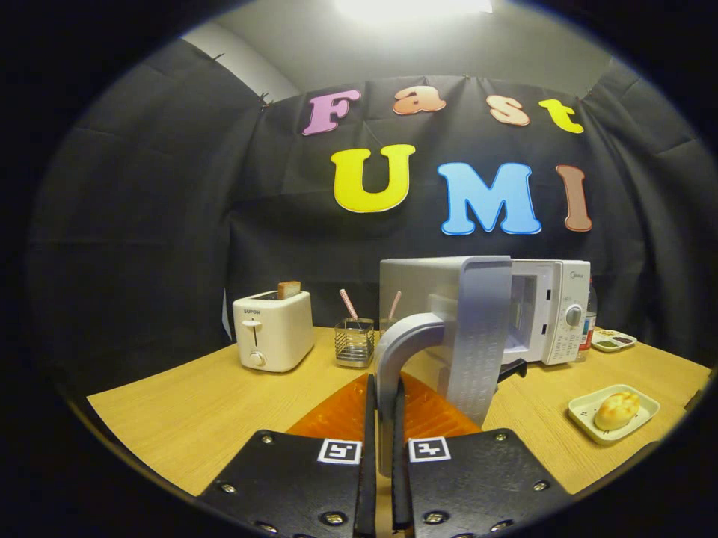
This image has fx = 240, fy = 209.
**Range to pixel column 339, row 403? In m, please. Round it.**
0.10 meters

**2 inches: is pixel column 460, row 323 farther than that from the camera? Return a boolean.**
true

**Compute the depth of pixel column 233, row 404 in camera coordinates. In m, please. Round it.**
0.32 meters

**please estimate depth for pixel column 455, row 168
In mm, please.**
730 millimeters

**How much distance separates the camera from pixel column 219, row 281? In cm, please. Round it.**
86 centimeters

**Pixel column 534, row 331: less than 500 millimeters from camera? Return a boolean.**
true

